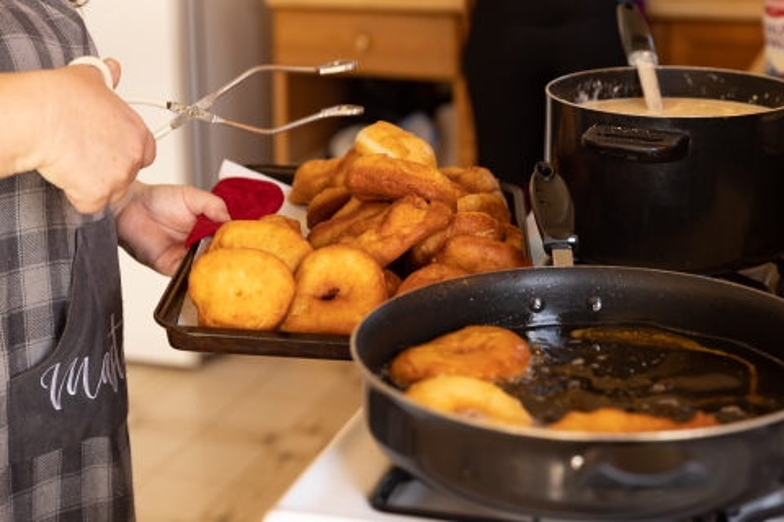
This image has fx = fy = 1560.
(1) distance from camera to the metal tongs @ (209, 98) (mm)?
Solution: 1475
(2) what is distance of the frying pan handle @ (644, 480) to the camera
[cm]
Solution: 96.6
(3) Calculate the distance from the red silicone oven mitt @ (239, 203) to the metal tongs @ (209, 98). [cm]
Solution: 11.1
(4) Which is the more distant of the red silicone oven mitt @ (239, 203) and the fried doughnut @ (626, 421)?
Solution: red silicone oven mitt
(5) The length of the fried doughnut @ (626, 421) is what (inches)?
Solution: 4.3
